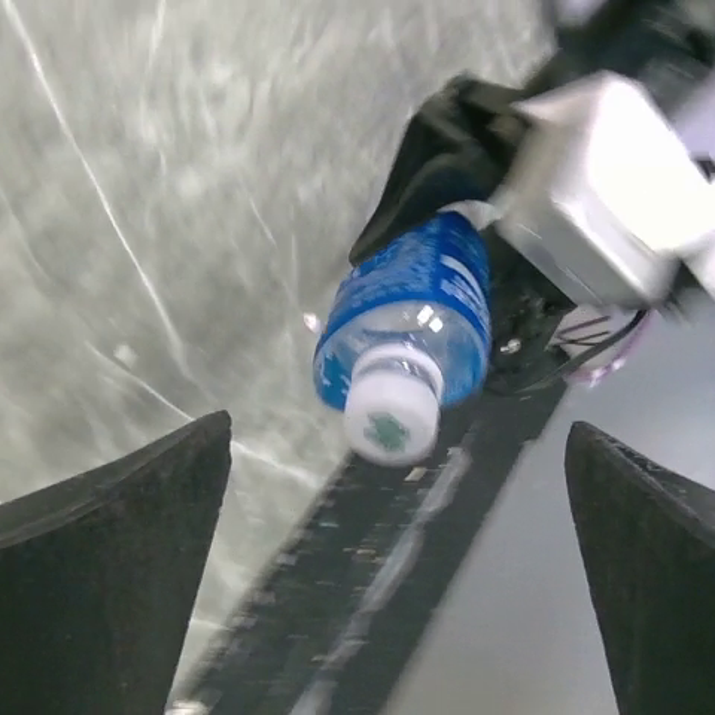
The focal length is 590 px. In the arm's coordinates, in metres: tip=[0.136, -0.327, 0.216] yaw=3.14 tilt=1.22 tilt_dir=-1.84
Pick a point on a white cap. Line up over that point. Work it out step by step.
White cap: at (391, 410)
Where the gripper would land: (190, 466)
Gap right in the image ≈ 0.014 m
Gap up in the image ≈ 0.010 m
Image right, in the arm's axes = (cos(yaw), sin(yaw)) = (cos(3.14), sin(3.14)) = (-1.000, 0.002)
Image up, in the arm's axes = (-sin(yaw), cos(yaw)) = (-0.002, -1.000)
Move = gap right × image right + gap up × image up = 0.014 × (-1.000, 0.002) + 0.010 × (-0.002, -1.000) = (-0.014, -0.010) m
New position = tip + move = (0.136, -0.327) + (-0.014, -0.010) = (0.122, -0.337) m
Distance to move = √((-0.014)² + (-0.010)²) = 0.017 m
Lined up already (within 0.02 m)? 0.017 < 0.02, so yes
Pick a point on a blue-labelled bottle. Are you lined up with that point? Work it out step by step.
Blue-labelled bottle: at (401, 353)
Where the gripper would land: (190, 466)
Gap right in the image ≈ 0.020 m
Gap up in the image ≈ 0.030 m
Image right, in the arm's axes = (cos(yaw), sin(yaw)) = (cos(3.14), sin(3.14)) = (-1.000, 0.002)
Image up, in the arm's axes = (-sin(yaw), cos(yaw)) = (-0.002, -1.000)
Move = gap right × image right + gap up × image up = 0.020 × (-1.000, 0.002) + 0.030 × (-0.002, -1.000) = (-0.020, -0.030) m
New position = tip + move = (0.136, -0.327) + (-0.020, -0.030) = (0.116, -0.357) m
Distance to move = √((-0.020)² + (-0.030)²) = 0.036 m
Lined up (within 0.02 m)? 0.036 ≥ 0.02, so no
